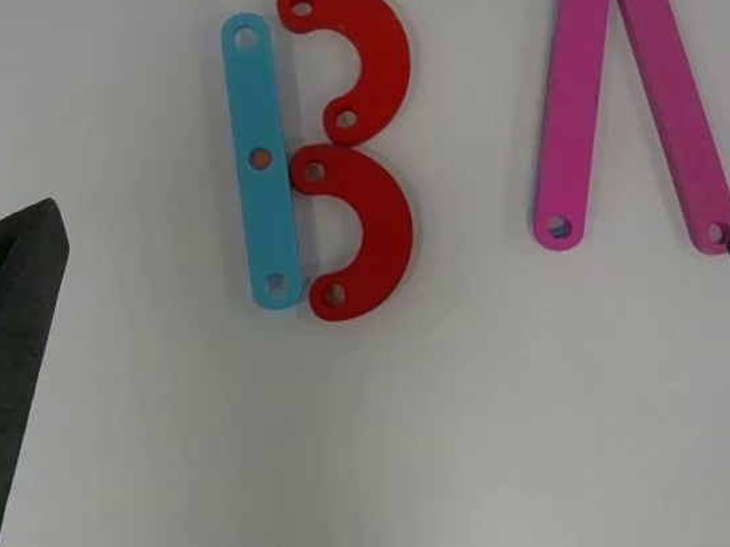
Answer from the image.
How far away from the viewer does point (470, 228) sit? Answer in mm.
349

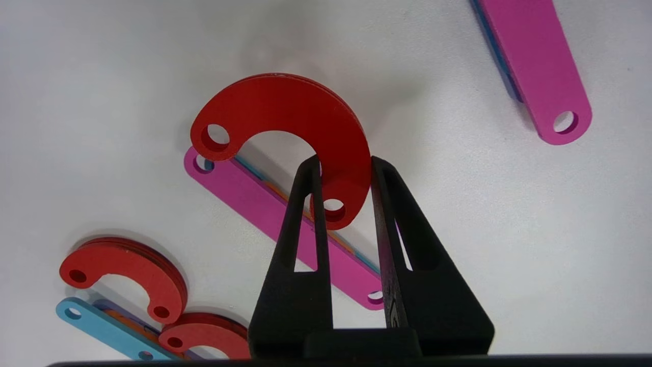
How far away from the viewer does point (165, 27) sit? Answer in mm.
135

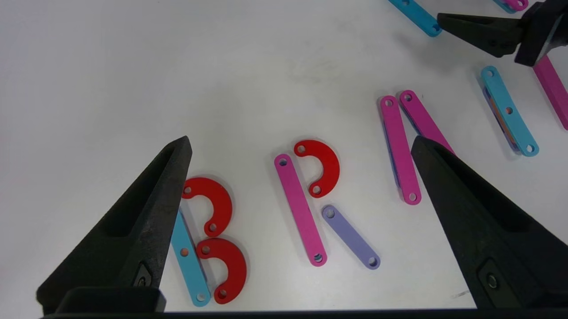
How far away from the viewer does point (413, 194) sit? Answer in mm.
328

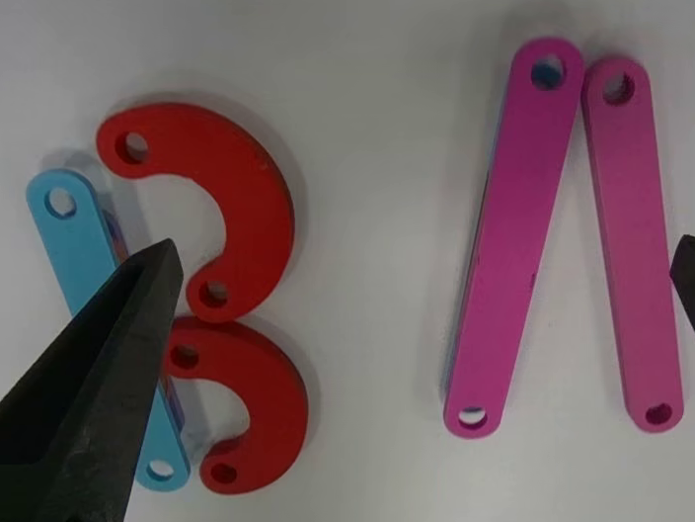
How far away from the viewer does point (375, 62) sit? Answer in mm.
182

